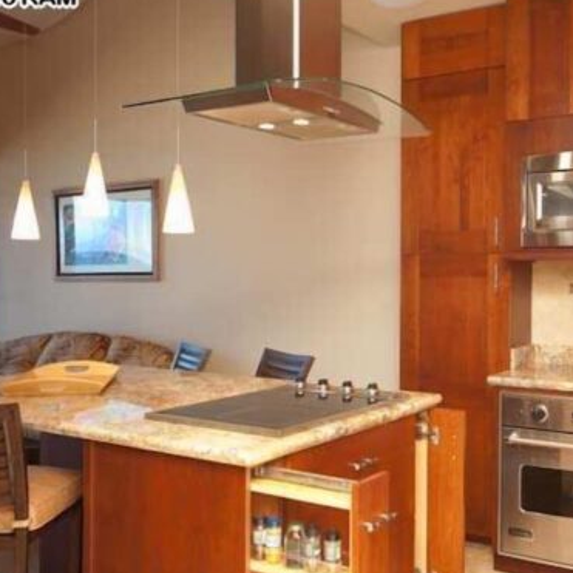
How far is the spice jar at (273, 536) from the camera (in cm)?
185.0
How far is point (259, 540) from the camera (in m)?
1.855
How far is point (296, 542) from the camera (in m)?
1.855
